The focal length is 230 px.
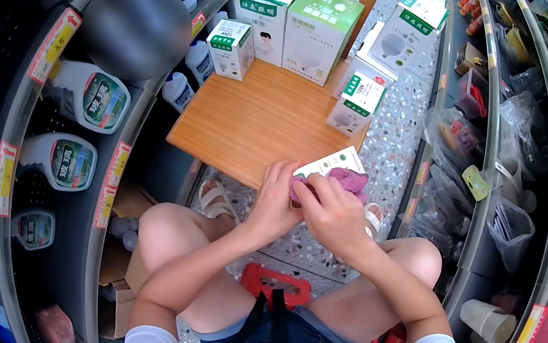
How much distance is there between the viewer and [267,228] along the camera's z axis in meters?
0.319

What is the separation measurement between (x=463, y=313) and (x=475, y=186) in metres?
0.349

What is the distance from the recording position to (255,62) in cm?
45.8

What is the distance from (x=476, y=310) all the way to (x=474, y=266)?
11.8 centimetres

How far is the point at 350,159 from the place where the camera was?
0.361 meters

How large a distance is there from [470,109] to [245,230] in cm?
104.6

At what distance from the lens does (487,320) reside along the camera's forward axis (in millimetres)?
246

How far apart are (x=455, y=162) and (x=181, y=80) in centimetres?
101.3

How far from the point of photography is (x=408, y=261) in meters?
0.351

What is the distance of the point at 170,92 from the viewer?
556 mm

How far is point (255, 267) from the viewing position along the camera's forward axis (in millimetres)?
755

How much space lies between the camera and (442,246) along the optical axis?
59.0 centimetres

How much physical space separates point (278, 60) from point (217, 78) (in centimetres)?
13.4

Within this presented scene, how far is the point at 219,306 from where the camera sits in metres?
0.402

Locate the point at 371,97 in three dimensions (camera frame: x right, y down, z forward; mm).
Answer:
(149, -119, 322)

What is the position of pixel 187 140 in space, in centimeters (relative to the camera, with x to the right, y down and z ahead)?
(-17.4, -6.3, 43.2)

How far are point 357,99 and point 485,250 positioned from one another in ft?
1.703

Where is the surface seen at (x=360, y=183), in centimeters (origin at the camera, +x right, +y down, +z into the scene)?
(13.5, 1.8, 34.0)
